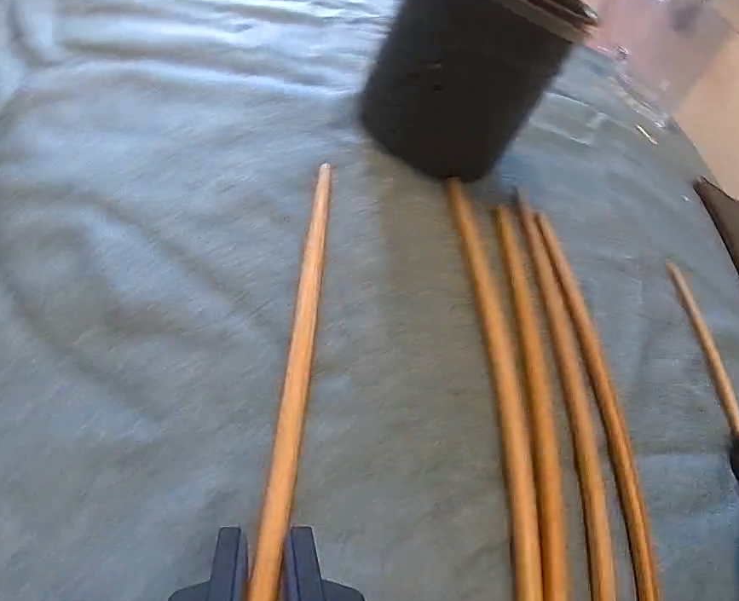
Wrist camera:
Does the gap between the lens and pixel (303, 413) exceed 11 cm?
Options: Yes | No
-> Yes
Does the gap between the lens and pixel (499, 529) exceed 9 cm?
Options: Yes | No
-> Yes
Does the gap between the lens and pixel (521, 499) exceed 6.1 cm?
Options: Yes | No
-> Yes
Does the gap between the lens and pixel (558, 279) exceed 30 cm?
Options: No | Yes
-> No
Does the gap between the lens and pixel (52, 537) exceed 14 cm?
Options: Yes | No
-> No
Does the gap between the lens and pixel (295, 2) exceed 14 cm?
Options: No | Yes
-> Yes
camera to pixel (24, 540) distance pls
Options: 9.5 cm | 4.6 cm
-> 9.5 cm
Quick check: how far is pixel (295, 2) from pixel (303, 413)?
Options: 44.3 cm | 30.0 cm
-> 30.0 cm
